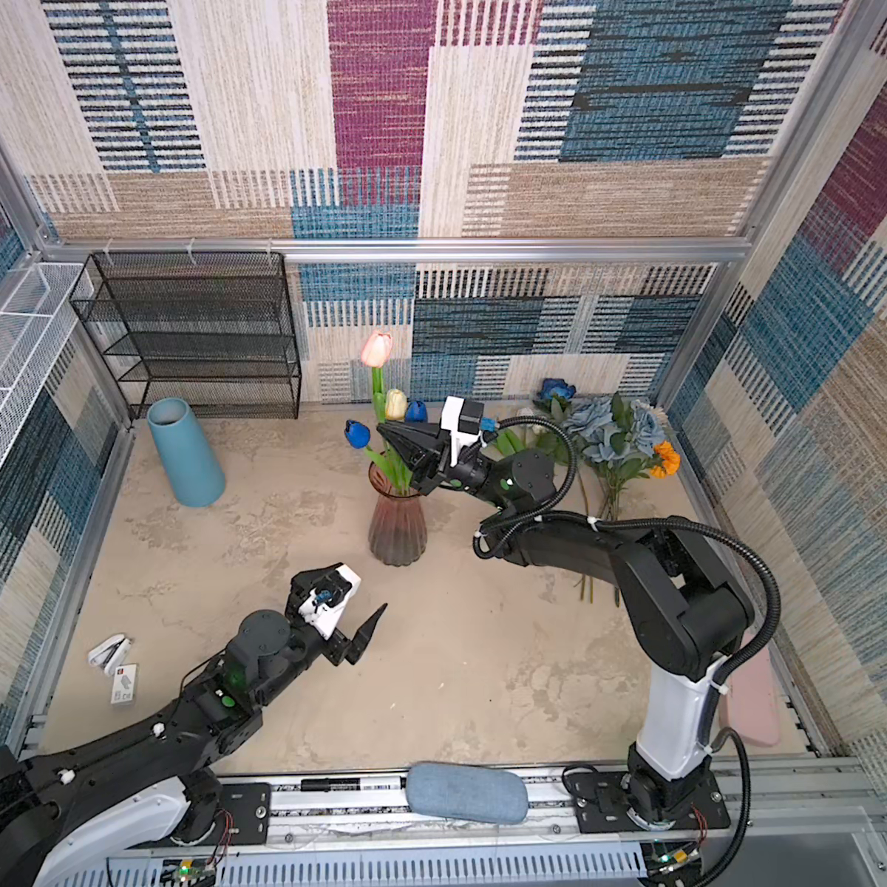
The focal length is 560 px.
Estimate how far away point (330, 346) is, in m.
1.169
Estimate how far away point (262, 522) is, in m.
1.046
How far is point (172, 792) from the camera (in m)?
0.612
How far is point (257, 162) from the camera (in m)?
0.866
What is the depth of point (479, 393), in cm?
127.9
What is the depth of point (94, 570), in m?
0.991
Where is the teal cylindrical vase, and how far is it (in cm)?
(196, 478), 104.9 cm
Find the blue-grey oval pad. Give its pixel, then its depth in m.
(443, 789), 0.739 m
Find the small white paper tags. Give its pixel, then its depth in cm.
(110, 656), 86.0 cm
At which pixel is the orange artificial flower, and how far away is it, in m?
(671, 460), 1.097 m
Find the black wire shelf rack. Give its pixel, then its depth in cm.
(213, 332), 112.2 cm
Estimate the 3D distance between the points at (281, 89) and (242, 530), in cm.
70.7
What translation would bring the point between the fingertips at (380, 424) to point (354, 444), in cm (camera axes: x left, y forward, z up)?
3.7, 6.6, -2.5
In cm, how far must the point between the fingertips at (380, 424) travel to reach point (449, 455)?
10.1
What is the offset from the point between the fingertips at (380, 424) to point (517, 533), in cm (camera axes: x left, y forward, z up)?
-17.4, -3.5, -14.1
